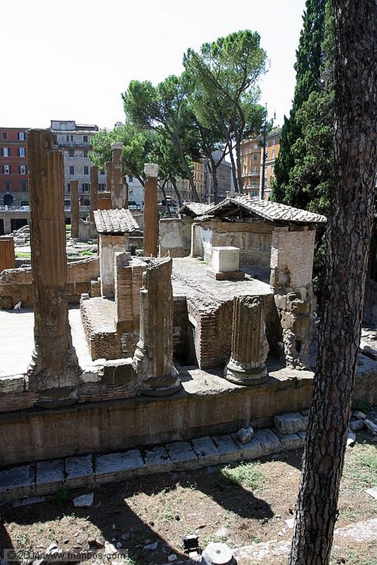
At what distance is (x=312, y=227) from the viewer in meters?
10.8

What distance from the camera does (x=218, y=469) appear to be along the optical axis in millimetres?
6363

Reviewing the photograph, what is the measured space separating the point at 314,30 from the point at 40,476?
19.1m

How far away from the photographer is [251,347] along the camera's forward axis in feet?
23.5

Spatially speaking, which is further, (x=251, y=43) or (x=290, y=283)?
(x=251, y=43)

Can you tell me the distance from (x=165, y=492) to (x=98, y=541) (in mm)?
1181

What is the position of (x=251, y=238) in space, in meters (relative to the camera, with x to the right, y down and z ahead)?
(2.06, -1.46, 13.90)

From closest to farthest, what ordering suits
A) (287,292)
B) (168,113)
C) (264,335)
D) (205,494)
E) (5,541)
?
(5,541)
(205,494)
(264,335)
(287,292)
(168,113)

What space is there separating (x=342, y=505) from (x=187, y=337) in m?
4.51

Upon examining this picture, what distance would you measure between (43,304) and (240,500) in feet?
12.5

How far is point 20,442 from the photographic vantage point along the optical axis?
6152 mm

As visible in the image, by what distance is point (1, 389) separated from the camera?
6012 mm

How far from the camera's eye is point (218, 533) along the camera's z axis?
5109mm

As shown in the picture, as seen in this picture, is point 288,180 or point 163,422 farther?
point 288,180

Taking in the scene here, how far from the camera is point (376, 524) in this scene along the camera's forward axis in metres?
5.08

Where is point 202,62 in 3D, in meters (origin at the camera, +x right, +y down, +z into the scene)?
(0.71, -11.11, 21.34)

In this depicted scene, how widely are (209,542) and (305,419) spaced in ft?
9.81

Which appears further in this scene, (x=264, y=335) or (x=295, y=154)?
(x=295, y=154)

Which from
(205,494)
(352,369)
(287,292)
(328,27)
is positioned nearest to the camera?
(352,369)

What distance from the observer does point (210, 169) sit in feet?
92.5

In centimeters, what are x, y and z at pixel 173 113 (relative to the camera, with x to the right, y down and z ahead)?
(-96, -1067, 2680)

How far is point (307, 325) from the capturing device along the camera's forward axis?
8.30 meters

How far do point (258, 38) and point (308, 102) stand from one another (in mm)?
6354
